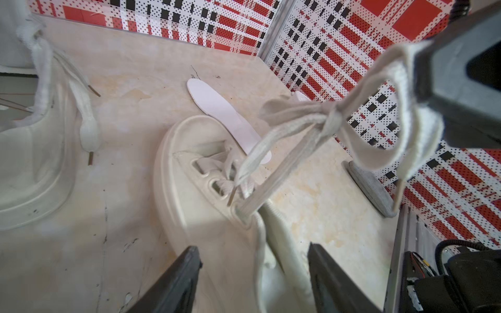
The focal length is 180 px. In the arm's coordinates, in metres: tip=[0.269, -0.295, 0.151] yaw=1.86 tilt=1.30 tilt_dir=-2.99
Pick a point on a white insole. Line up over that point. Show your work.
White insole: pixel (217, 108)
Going straight down, the gripper lands at: (192, 299)
Error right in the image ≈ -0.025 m (measured parallel to the ground, though from here the point appears right of the landing spot)
Error up in the image ≈ 0.307 m
Image right, in the arm's axes = (cos(yaw), sin(yaw)) = (cos(1.86), sin(1.86)) = (-0.285, 0.958)
Image up, in the arm's axes = (-sin(yaw), cos(yaw)) = (-0.958, -0.285)
Move = error right × image right + error up × image up = -0.025 × (-0.285, 0.958) + 0.307 × (-0.958, -0.285) = (-0.287, -0.111) m
Goal = tip + move = (0.269, -0.295) + (-0.287, -0.111) = (-0.018, -0.406) m
Length of the move = √((-0.287)² + (-0.111)²) = 0.308 m
Lined up to begin with (within 0.02 m)? 0.308 ≥ 0.02, so no
